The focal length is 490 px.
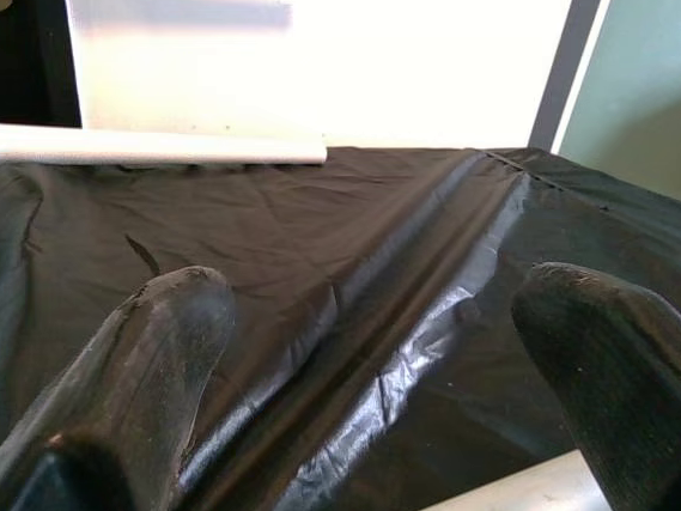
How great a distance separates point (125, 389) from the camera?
0.060 metres

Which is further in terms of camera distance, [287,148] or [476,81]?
[476,81]

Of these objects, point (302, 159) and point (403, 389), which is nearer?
point (403, 389)

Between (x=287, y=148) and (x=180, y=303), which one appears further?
(x=287, y=148)

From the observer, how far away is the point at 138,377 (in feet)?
0.205

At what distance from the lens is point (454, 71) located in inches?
33.26

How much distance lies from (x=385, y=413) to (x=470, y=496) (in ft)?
0.192

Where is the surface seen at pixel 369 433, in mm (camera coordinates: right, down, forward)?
(13, 79, 213)

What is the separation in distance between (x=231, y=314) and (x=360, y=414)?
0.138 m

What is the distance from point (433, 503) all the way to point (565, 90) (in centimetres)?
94.6

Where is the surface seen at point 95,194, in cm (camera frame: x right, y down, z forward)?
(-21.8, -5.4, 43.2)

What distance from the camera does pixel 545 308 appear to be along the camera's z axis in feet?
0.297

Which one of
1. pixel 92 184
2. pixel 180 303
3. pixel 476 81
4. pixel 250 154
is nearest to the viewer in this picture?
pixel 180 303

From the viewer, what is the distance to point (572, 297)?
0.270 ft

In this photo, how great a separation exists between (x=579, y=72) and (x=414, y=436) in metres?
0.921

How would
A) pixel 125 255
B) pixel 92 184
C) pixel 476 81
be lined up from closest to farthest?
pixel 125 255, pixel 92 184, pixel 476 81

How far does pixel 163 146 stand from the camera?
0.527 meters

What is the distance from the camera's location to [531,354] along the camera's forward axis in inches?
3.80

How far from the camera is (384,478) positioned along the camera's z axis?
194 mm

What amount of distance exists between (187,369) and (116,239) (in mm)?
310

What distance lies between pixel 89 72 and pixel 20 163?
8.59 inches

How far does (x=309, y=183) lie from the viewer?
55.2 centimetres

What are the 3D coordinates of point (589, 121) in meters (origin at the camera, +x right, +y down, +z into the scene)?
(0.518, -0.279, 1.020)
